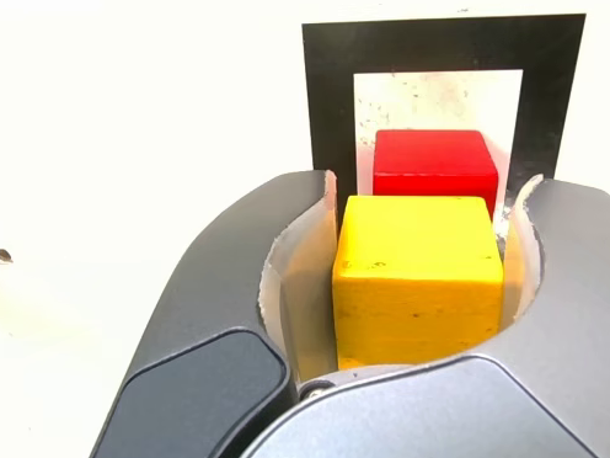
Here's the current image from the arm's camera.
How far from the camera would you say the surface at (57, 318) is? Answer in centimetres. -> 27.4
How far from the camera would you say the surface at (102, 229) is? Answer in centimetres. -> 23.6
How far from the camera would you say the surface at (42, 38) is? Answer in centimetres. -> 19.0
How far from the camera would you say the surface at (399, 49) is? Answer in centimetres. -> 17.1
